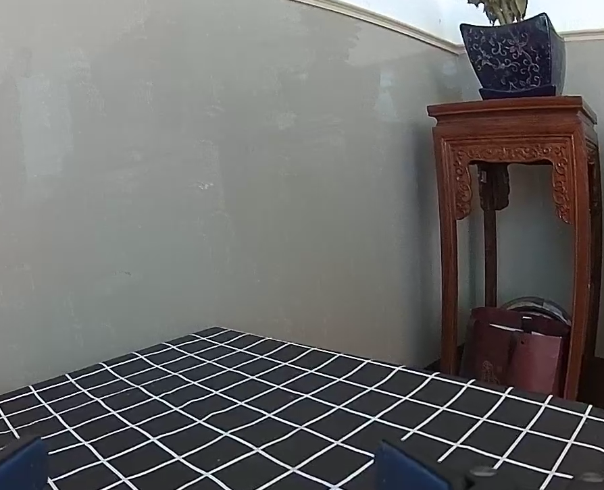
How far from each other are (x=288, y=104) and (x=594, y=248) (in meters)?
0.688

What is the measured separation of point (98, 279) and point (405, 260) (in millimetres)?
662

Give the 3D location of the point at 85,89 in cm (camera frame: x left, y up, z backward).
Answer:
(25.5, 20.0, -55.8)

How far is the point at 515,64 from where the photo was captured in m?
0.851

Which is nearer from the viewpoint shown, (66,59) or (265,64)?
(66,59)

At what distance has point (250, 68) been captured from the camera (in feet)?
2.451

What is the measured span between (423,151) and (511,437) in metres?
0.865

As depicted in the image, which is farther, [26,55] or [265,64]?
[265,64]

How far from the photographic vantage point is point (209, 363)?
532 millimetres

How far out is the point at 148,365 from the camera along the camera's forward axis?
1.761ft

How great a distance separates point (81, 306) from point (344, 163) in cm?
53.3

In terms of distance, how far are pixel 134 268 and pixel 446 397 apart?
0.403 m

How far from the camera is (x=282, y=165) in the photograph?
78.9 centimetres

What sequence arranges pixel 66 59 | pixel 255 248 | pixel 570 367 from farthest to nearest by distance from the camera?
pixel 570 367 → pixel 255 248 → pixel 66 59

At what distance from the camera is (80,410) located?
41.7 centimetres

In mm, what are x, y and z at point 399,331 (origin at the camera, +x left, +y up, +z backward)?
(-206, -173, -1026)

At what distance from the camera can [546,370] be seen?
84.8cm

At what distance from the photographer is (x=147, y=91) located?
2.032ft

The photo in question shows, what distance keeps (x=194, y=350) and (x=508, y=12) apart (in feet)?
2.931

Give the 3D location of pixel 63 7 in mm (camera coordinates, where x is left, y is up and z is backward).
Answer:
(279, 312, -532)

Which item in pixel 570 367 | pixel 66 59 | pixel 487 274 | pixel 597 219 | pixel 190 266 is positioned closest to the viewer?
pixel 66 59

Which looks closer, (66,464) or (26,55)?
(66,464)

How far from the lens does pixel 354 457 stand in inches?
12.57
